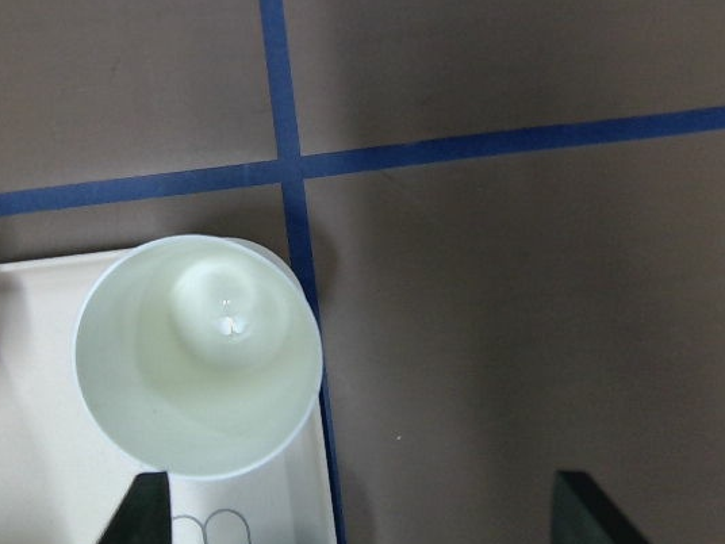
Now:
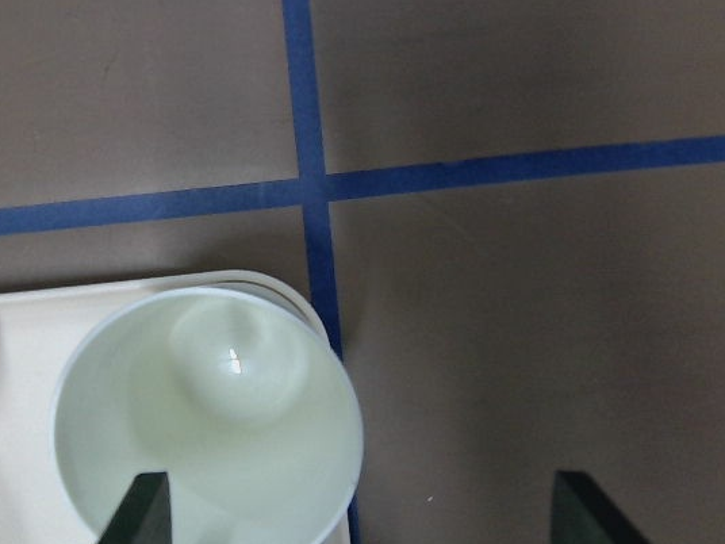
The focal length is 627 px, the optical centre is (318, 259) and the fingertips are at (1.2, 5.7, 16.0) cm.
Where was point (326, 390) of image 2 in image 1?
[301, 336]
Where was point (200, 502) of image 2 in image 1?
[195, 425]
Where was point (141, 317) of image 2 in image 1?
[144, 270]
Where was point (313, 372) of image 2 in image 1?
[289, 323]
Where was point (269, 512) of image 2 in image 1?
[251, 430]
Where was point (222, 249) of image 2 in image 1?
[213, 222]
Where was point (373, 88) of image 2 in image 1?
[342, 81]
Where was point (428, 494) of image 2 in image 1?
[396, 433]
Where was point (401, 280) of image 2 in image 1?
[368, 247]
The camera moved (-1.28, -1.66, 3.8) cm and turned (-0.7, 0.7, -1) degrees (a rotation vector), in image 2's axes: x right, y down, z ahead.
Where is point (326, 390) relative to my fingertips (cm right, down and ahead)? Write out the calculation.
Match in image 1: (301, 336)
Lens distortion: small
Corrected for the turn = (301, 336) rotated by (0.7, -0.7, 1) degrees = (292, 328)
Disparity in y = 328 - 390 = -62 px
Pixels from centre = 328 - 259 = 69 px
Depth = (focal length · move down - pixels from centre · move ahead) / disparity = (627 · (-1.66) - 69 · 3.8) / (-62) = (-1040.82 - 262.2) / (-62) = -1303.02 / (-62) = 21.0 cm
Right of the camera = (x - centre x) · depth / focal length = (326 - 318) · 21.0 / 627 = 0.3 cm
Down from the camera = (y - centre y) · depth / focal length = (390 - 259) · 21.0 / 627 = 4.4 cm
Offset = (right, down, depth) - fingertips = (0.3, 4.4, 21.0) - (1.2, 5.7, 16.0) = (-0.9, -1.3, 5.0) cm
Between the fingers? no
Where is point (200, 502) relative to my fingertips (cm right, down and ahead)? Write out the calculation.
Match in image 1: (195, 425)
Lens distortion: small
Corrected for the turn = (195, 425) rotated by (0.7, -0.7, 1) degrees = (185, 415)
Disparity in y = 415 - 502 = -87 px
Pixels from centre = 415 - 259 = 156 px
Depth = (focal length · move down - pixels from centre · move ahead) / disparity = (627 · (-1.66) - 156 · 3.8) / (-87) = (-1040.82 - 592.8) / (-87) = -1633.62 / (-87) = 18.8 cm
Right of the camera = (x - centre x) · depth / focal length = (200 - 318) · 18.8 / 627 = -3.5 cm
Down from the camera = (y - centre y) · depth / focal length = (502 - 259) · 18.8 / 627 = 7.3 cm
Offset = (right, down, depth) - fingertips = (-3.5, 7.3, 18.8) - (1.2, 5.7, 16.0) = (-4.7, 1.6, 2.8) cm
Between the fingers? no
